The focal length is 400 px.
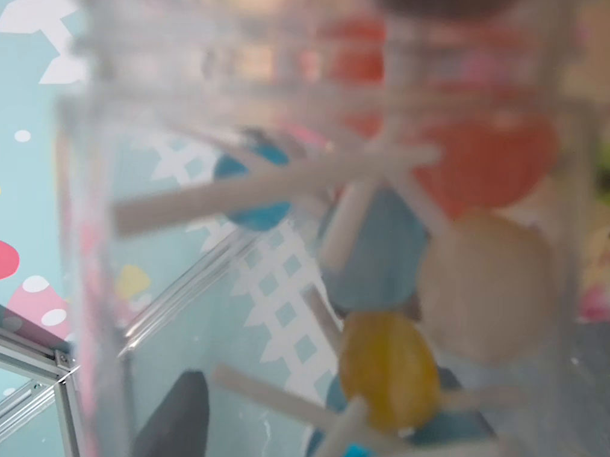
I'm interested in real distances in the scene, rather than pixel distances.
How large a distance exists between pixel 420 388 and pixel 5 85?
0.494 metres

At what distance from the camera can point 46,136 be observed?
17.99 inches

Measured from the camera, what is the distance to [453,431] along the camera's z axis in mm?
77

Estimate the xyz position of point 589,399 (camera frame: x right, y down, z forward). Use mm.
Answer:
(99, 54, 148)

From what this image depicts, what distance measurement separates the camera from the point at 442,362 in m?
0.067

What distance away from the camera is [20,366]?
61.8cm

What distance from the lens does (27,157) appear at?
18.15 inches

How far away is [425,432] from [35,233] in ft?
1.946

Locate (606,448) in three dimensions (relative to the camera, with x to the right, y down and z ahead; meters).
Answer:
(0.111, 0.075, 0.160)

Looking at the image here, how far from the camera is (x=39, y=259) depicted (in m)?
0.559

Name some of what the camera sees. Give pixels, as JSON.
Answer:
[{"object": "clear plastic jar", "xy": [322, 166]}]

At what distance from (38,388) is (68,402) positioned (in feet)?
0.213

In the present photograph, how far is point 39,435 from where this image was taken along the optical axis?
0.676 m

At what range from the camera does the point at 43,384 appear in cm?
68.1
